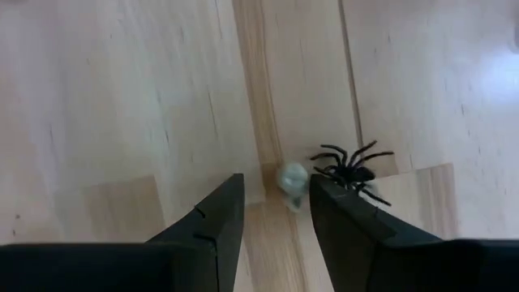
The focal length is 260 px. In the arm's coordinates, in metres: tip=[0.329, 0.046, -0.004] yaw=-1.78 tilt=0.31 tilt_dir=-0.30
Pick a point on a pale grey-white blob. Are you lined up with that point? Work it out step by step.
Pale grey-white blob: at (292, 180)
Where the gripper would land: (282, 187)
Offset right in the image ≈ 0.005 m
Offset up in the image ≈ 0.002 m
Image right, in the arm's axes = (cos(yaw), sin(yaw)) = (cos(-1.78), sin(-1.78)) = (-0.208, -0.978)
Image up, in the arm's axes = (-sin(yaw), cos(yaw)) = (0.978, -0.208)
Move = offset right · image right + offset up · image up = 0.005 · (-0.208, -0.978) + 0.002 · (0.978, -0.208) = (0.001, -0.005) m
Goal = tip + move = (0.329, 0.046) + (0.001, -0.005) = (0.330, 0.041) m
Distance to move = √(0.001² + (-0.005)²) = 0.005 m
Lined up (within 0.02 m)? 0.005 < 0.02, so yes
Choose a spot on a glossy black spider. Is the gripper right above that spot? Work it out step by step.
Glossy black spider: at (350, 172)
Where the gripper would land: (282, 187)
Offset right in the image ≈ 0.031 m
Offset up in the image ≈ 0.005 m
Image right, in the arm's axes = (cos(yaw), sin(yaw)) = (cos(-1.78), sin(-1.78)) = (-0.208, -0.978)
Image up, in the arm's axes = (-sin(yaw), cos(yaw)) = (0.978, -0.208)
Move = offset right · image right + offset up · image up = 0.031 · (-0.208, -0.978) + 0.005 · (0.978, -0.208) = (-0.002, -0.031) m
Goal = tip + move = (0.329, 0.046) + (-0.002, -0.031) = (0.327, 0.015) m
Distance to move = √((-0.002)² + (-0.031)²) = 0.031 m
Lined up (within 0.02 m)? 0.031 ≥ 0.02, so no
